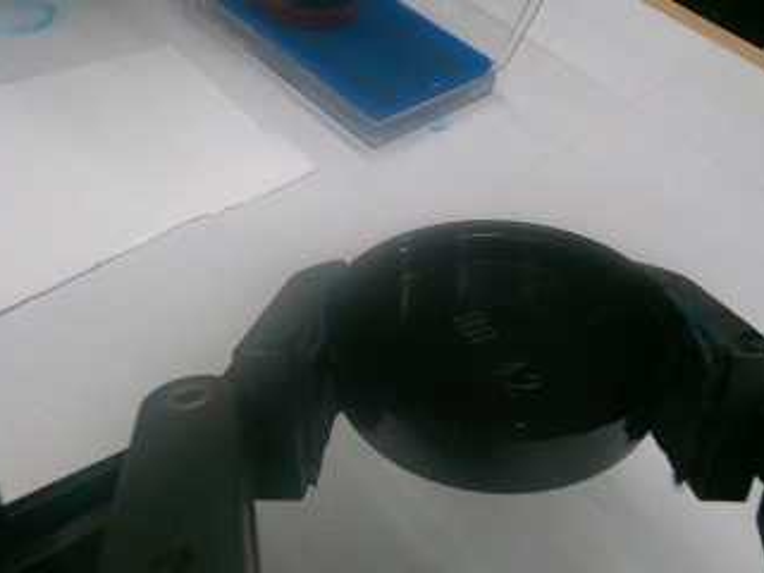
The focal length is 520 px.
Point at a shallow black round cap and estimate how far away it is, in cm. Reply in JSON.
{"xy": [497, 340], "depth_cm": 10.4}
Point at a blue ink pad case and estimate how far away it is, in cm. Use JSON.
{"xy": [385, 68], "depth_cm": 24.5}
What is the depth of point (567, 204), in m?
0.234
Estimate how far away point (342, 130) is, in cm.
23.3
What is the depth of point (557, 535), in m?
0.144
